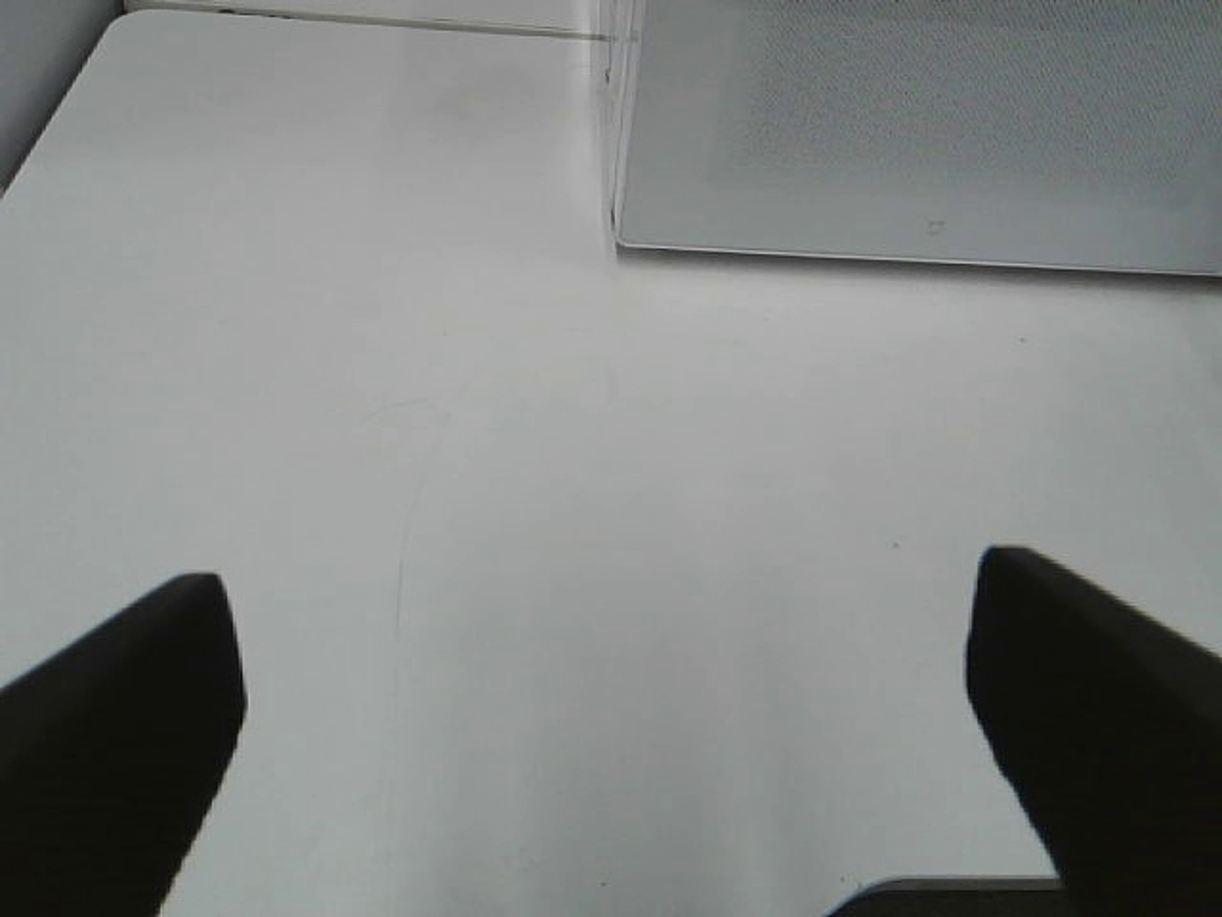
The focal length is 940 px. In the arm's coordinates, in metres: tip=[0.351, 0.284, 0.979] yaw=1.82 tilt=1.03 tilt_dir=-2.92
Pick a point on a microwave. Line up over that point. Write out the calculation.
Microwave: at (974, 132)
Where the gripper would land: below the image
Offset right in the image ≈ 0.194 m
Offset up in the image ≈ 0.357 m
Image right, in the arm's axes = (cos(yaw), sin(yaw)) = (cos(1.82), sin(1.82)) = (-0.247, 0.969)
Image up, in the arm's axes = (-sin(yaw), cos(yaw)) = (-0.969, -0.247)
Move = offset right × image right + offset up × image up = 0.194 × (-0.247, 0.969) + 0.357 × (-0.969, -0.247) = (-0.394, 0.100) m
Goal = tip + move = (0.351, 0.284) + (-0.394, 0.100) = (-0.043, 0.384) m
Length of the move = √((-0.394)² + 0.100²) = 0.406 m
Lined up before moving (within 0.02 m)? 0.406 ≥ 0.02, so no
